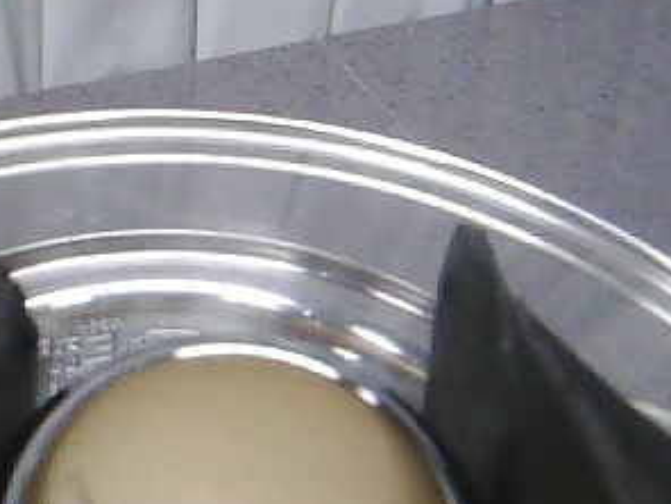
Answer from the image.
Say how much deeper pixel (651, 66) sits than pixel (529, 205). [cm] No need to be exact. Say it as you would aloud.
Fifty-one centimetres

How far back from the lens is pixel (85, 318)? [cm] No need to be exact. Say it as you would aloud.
Twenty centimetres

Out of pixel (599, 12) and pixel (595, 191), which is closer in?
Pixel (595, 191)

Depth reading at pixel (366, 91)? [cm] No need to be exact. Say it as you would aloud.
Sixty-five centimetres

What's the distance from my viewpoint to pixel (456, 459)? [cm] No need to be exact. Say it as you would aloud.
Eleven centimetres

